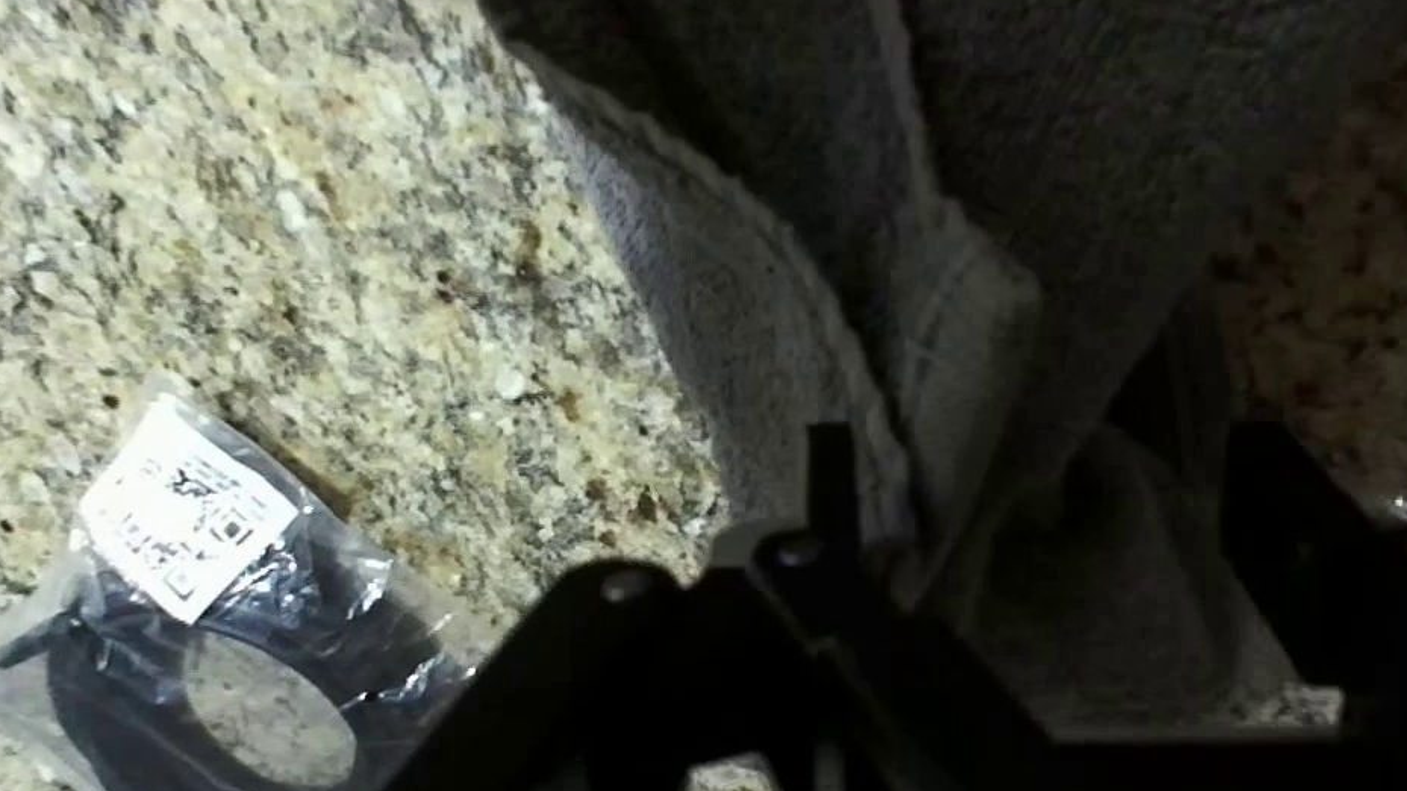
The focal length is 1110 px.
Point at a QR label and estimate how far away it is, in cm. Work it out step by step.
Pixel: (185, 515)
Edge pixels: (114, 457), (243, 570)
Span in pixels = √((243 - 114)² + (570 - 457)²) = 171 px
Real span ≈ 5.3 cm
Depth = focal length · real span / span in pixels = 1110 · 5.3 / 171 = 34.4 cm
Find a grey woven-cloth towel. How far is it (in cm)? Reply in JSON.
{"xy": [933, 64], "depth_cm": 19.4}
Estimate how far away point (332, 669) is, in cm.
34.7
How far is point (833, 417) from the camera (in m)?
0.200
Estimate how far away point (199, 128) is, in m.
0.308
